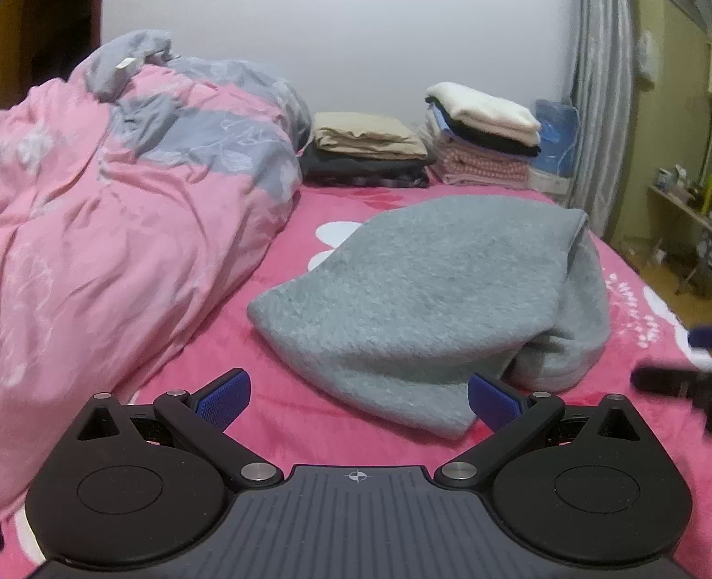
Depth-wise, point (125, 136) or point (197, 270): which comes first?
Point (197, 270).
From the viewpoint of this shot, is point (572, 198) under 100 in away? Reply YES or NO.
YES.
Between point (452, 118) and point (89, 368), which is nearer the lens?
Point (89, 368).
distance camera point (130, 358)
9.1 in.
